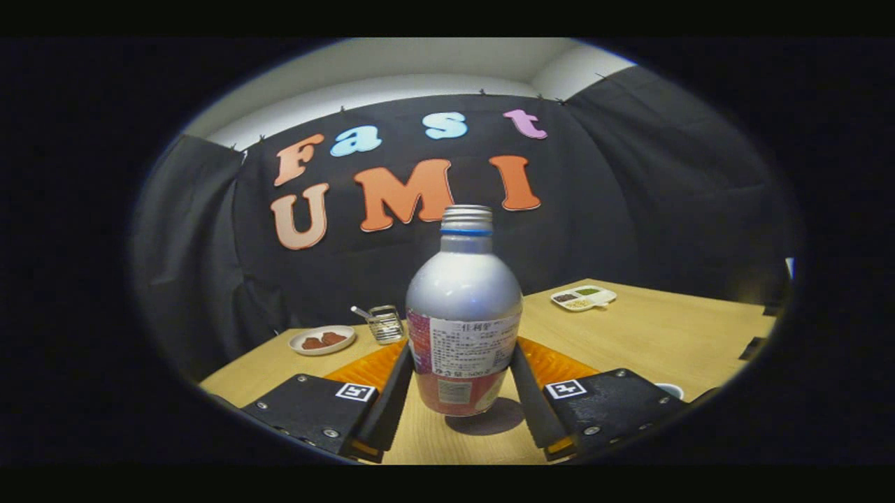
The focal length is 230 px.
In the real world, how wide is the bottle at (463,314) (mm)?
Approximately 61 mm

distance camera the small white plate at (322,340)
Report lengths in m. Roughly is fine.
Approximately 0.60 m

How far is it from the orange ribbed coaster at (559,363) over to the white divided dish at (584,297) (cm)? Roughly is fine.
Approximately 61 cm

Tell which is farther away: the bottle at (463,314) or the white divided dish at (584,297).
The white divided dish

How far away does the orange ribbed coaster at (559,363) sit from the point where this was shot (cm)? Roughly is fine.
Approximately 10 cm

